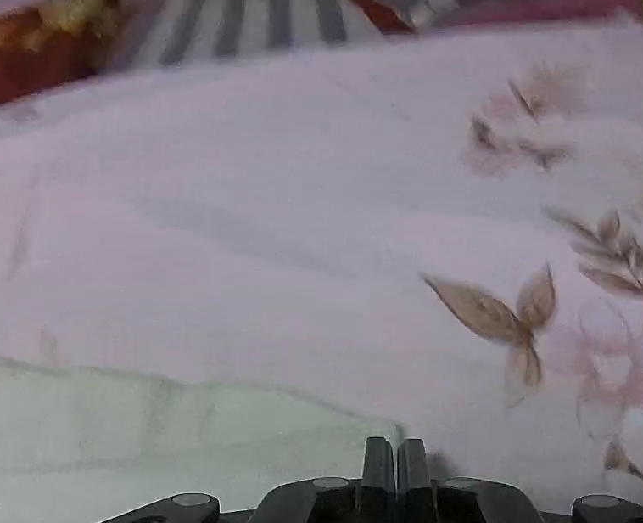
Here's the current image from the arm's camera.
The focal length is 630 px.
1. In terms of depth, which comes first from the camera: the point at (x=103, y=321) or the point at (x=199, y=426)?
Pretty sure it's the point at (x=199, y=426).
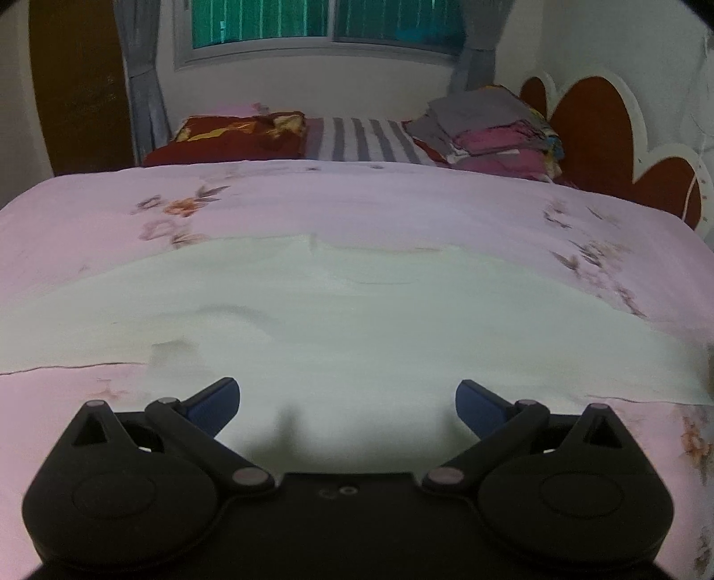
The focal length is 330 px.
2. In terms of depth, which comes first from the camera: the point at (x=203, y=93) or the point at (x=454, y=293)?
Pretty sure it's the point at (x=454, y=293).
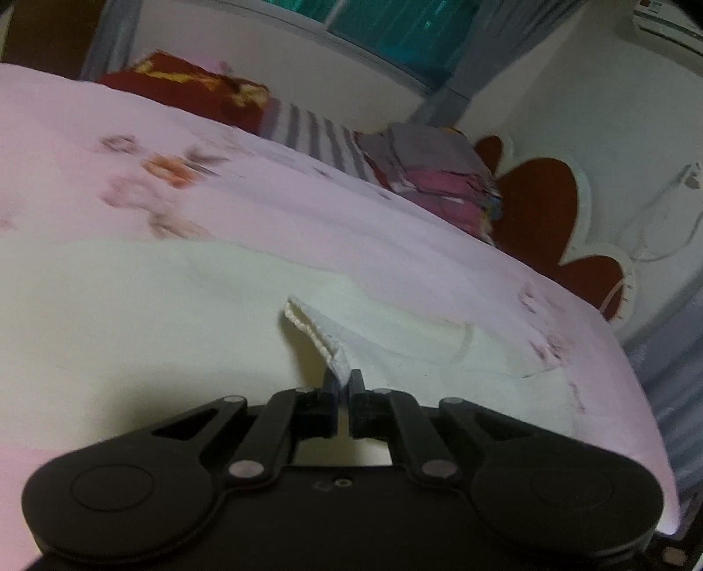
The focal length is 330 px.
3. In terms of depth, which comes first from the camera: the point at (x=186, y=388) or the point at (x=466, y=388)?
Pretty sure it's the point at (x=186, y=388).
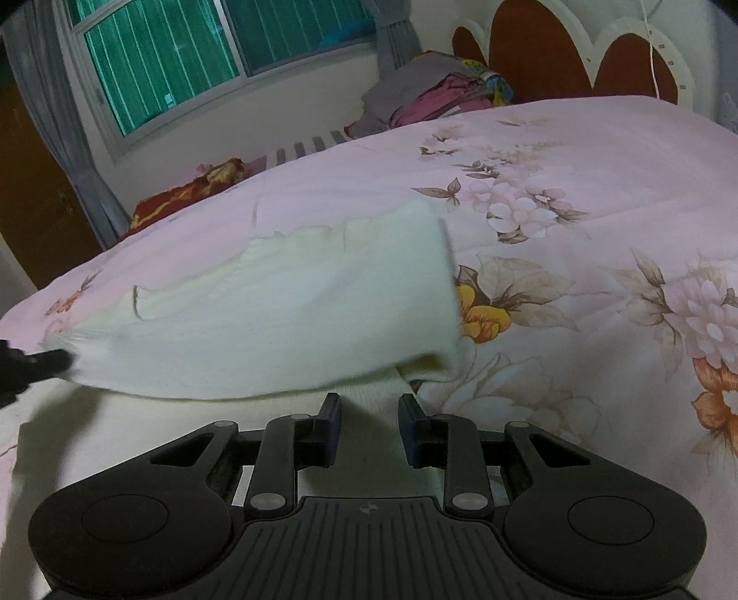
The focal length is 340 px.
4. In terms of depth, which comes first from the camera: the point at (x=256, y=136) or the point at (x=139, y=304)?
Pretty sure it's the point at (x=139, y=304).
